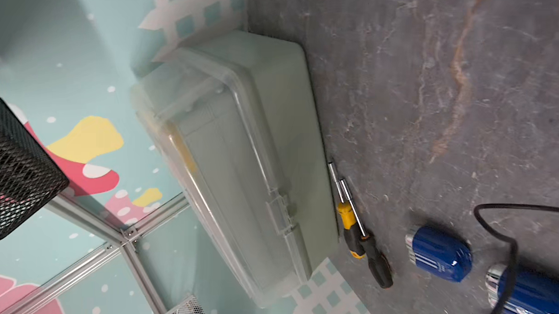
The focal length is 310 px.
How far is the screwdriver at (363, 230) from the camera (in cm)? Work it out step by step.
Physical size ≈ 19.3 cm
Endpoints: (341, 179), (388, 287)
Apparent size = √((388 - 341)² + (287 - 179)²) = 118 px
Distance = focal length × physical size / apparent size = 310 × 19.3 / 118 = 50.7 cm
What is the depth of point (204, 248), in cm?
86.9
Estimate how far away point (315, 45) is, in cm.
38.9
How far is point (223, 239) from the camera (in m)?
0.48
